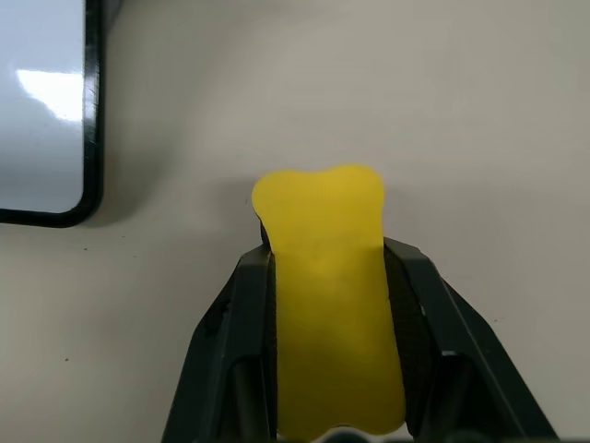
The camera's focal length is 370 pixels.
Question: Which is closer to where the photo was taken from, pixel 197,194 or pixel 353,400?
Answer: pixel 353,400

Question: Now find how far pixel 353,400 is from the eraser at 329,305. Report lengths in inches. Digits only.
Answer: 0.8

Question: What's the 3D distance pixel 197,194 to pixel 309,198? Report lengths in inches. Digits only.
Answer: 1.4

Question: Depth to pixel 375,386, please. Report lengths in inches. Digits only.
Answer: 3.0

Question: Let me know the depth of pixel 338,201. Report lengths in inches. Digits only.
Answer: 3.8

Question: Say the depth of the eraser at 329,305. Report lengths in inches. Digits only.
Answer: 3.3

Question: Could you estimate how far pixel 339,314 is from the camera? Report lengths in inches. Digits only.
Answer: 3.3

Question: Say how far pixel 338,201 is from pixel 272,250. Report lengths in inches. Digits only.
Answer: 0.9

